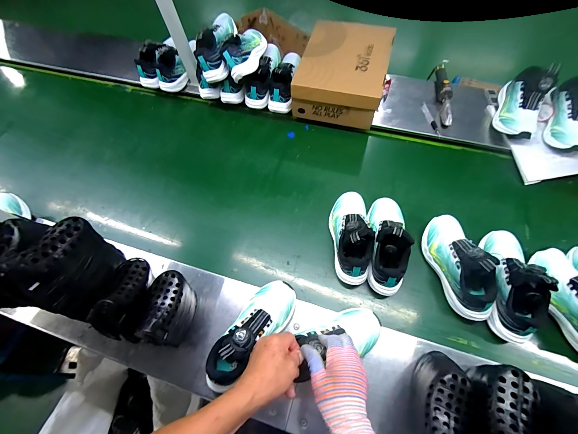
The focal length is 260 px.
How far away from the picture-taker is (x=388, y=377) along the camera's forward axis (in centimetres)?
52.2

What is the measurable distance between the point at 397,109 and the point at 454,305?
601 millimetres

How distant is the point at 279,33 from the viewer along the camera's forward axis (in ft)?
4.960

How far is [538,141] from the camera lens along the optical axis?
721mm

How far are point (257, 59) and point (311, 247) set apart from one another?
22.39 inches

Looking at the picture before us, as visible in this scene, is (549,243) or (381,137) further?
(381,137)

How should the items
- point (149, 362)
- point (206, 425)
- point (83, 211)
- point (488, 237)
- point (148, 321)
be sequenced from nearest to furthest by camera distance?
point (206, 425) → point (148, 321) → point (149, 362) → point (488, 237) → point (83, 211)

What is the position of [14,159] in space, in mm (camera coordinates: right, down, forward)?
(-891, -187, 848)

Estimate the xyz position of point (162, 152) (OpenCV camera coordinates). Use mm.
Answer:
(-394, -200, 813)

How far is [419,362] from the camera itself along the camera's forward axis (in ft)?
1.709

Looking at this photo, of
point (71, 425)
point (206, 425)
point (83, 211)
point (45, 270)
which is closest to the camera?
point (206, 425)

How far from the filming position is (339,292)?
624mm

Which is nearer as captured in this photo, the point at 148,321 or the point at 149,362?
the point at 148,321

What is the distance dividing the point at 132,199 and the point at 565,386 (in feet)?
3.531

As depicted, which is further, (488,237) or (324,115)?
(324,115)

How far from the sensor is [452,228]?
0.610 metres

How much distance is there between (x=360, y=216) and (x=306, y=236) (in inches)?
5.90

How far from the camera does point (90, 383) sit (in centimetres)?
89.6

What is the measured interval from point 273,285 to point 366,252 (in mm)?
219

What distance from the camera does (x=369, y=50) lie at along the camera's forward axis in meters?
0.763

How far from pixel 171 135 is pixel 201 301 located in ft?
1.816

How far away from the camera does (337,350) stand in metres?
0.416

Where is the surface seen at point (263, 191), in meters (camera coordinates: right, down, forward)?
(-0.074, -0.074, 0.749)
